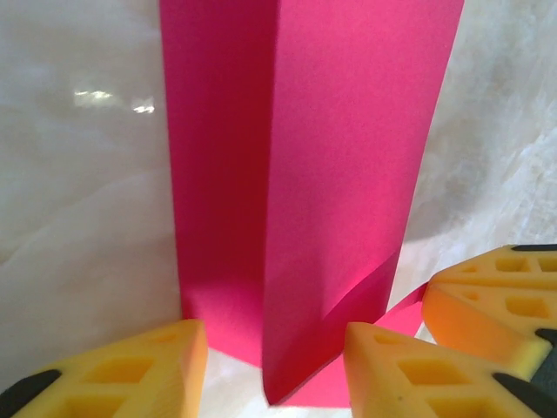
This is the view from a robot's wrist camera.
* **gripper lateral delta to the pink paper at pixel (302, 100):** right by 0.6cm
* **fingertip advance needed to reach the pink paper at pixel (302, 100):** 0.9cm
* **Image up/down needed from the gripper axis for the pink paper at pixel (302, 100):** up
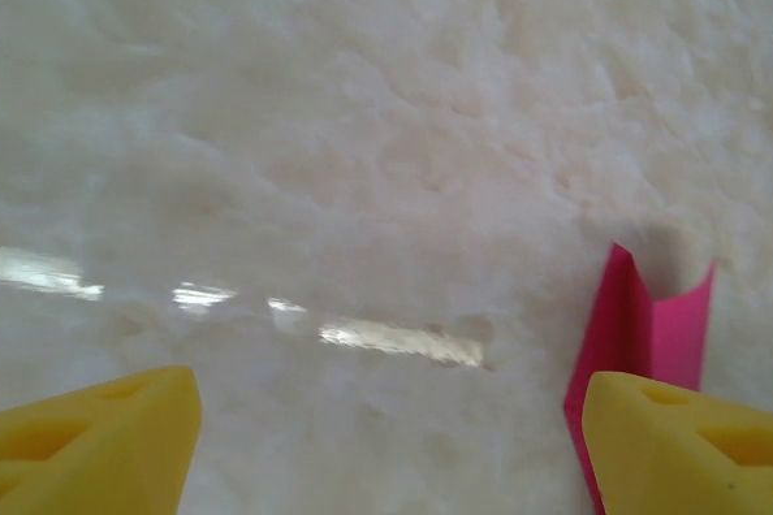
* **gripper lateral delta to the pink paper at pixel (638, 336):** right by 14.4cm
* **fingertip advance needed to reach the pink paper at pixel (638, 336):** 16.6cm
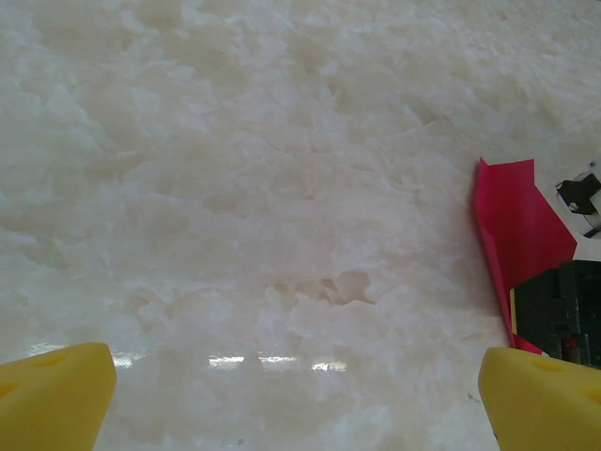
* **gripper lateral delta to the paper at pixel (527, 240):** right by 19.8cm
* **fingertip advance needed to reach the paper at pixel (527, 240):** 21.2cm
